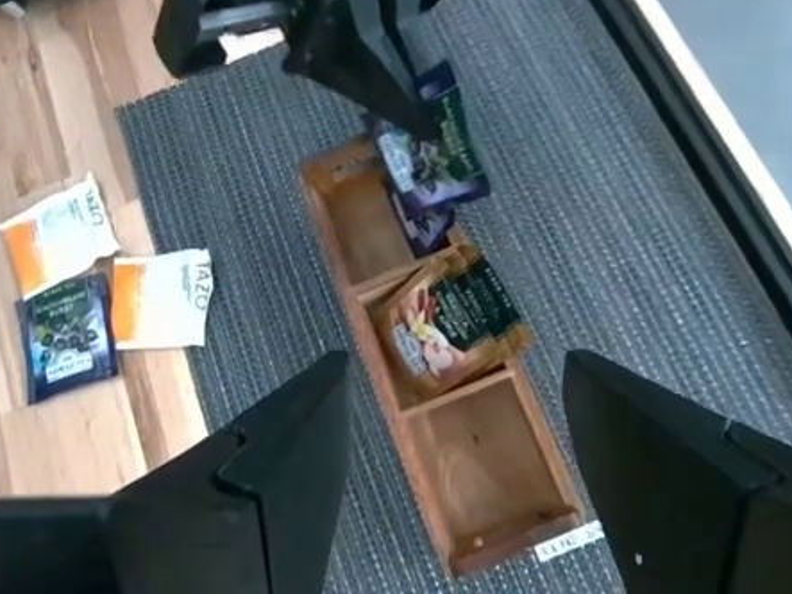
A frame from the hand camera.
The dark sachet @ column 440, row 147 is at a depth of twenty-nine centimetres.
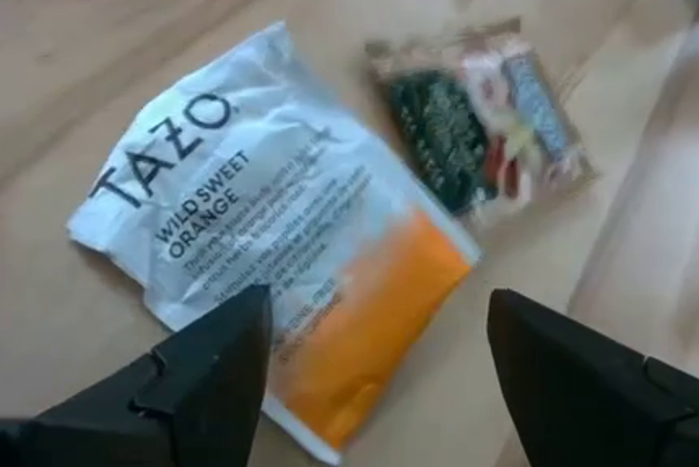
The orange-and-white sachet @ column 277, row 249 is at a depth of eleven centimetres.
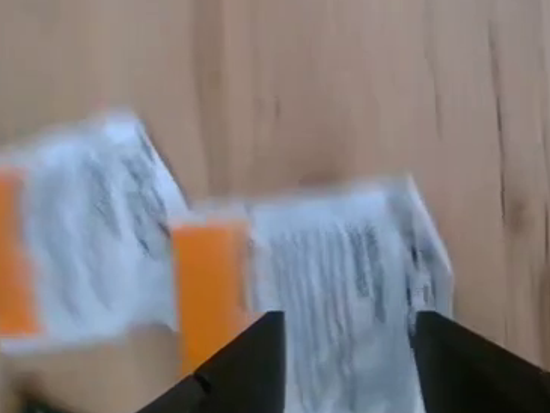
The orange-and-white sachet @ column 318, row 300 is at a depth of thirteen centimetres.
